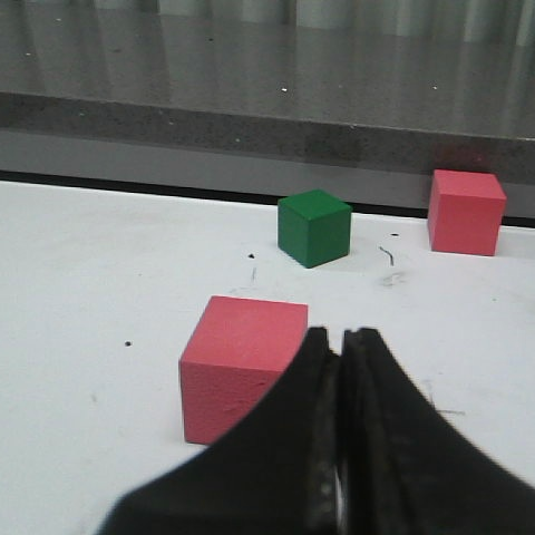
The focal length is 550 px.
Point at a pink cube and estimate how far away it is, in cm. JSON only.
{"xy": [467, 201], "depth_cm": 49.5}
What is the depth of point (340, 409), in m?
0.10
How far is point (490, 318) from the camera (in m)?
0.43
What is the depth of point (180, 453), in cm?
30.0
